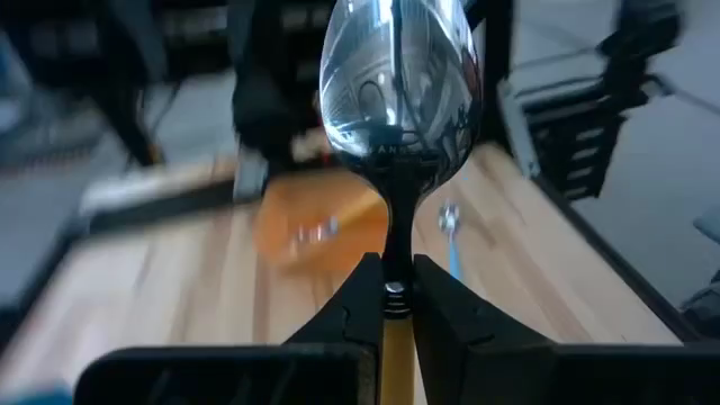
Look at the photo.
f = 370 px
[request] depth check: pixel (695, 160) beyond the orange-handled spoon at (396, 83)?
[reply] Yes
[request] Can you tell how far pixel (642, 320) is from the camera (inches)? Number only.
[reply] 13.6
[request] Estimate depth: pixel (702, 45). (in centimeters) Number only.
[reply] 257.7
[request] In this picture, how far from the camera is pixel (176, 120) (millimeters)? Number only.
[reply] 3024
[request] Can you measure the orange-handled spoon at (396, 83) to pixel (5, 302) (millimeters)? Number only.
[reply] 639
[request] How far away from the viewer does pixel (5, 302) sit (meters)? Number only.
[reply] 0.478
